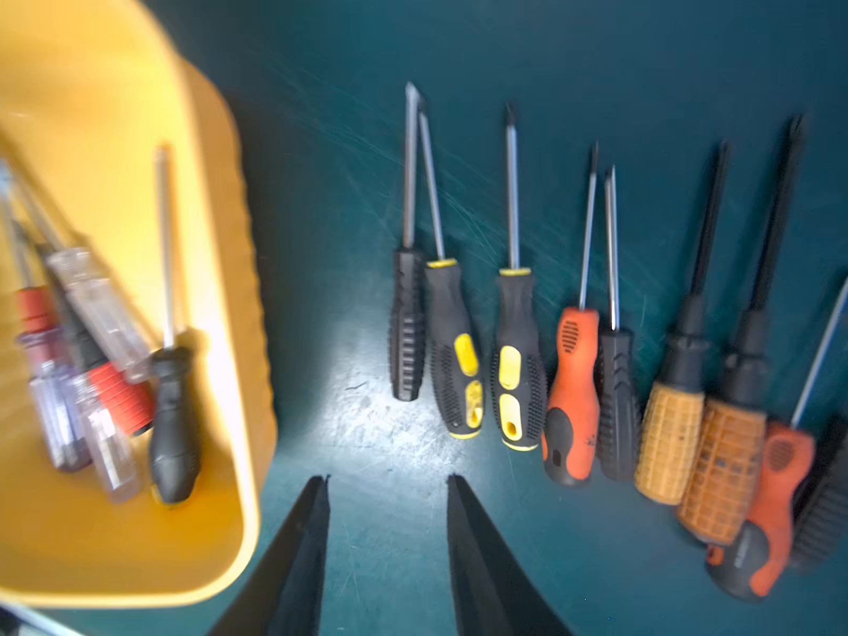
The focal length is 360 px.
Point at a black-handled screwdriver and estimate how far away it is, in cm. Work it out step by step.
Position in the image: (175, 465)
Opposite edges: (163, 148), (176, 503)
Span in the image = sqrt((176 - 163)^2 + (503 - 148)^2) = 355 px
Real span ≈ 17.7 cm
Distance = focal length * real span / span in the image = 360 * 17.7 / 355 = 17.9 cm
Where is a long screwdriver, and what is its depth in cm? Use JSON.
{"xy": [744, 575], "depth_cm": 17.1}
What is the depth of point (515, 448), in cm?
17.5
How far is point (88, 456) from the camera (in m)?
0.21
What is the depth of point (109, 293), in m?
0.20
